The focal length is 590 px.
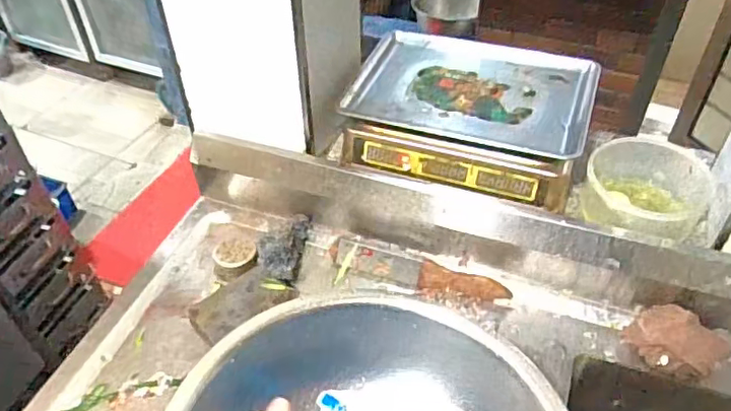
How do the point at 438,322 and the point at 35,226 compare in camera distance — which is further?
the point at 35,226

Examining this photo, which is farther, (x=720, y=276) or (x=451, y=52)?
(x=451, y=52)

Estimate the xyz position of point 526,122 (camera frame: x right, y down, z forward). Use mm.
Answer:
(221, -113, 813)

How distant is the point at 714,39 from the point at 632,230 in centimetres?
145.9

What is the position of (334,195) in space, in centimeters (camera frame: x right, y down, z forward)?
(-4.6, -1.4, 87.4)

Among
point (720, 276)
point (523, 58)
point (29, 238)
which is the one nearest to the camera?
point (720, 276)

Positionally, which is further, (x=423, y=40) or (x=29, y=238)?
(x=29, y=238)

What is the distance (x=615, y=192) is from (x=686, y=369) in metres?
0.258

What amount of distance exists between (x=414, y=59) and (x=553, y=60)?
8.37 inches

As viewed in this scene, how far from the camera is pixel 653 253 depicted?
2.398 feet

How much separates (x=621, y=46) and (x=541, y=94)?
35.22 inches

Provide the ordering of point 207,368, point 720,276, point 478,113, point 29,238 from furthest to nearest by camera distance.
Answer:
point 29,238 > point 478,113 > point 720,276 > point 207,368

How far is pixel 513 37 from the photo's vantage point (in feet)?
5.579

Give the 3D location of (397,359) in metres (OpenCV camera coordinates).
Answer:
(0.036, 0.175, 0.656)

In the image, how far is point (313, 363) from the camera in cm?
66.2

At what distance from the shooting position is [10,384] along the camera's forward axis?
1348mm

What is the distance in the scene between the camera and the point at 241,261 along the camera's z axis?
0.846 m

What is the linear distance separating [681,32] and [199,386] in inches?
79.77

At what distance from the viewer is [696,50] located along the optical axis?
6.395ft

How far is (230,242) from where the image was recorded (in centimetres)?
87.9

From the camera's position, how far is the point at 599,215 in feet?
2.633

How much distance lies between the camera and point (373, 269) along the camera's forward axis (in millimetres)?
859

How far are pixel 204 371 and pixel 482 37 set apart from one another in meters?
1.450
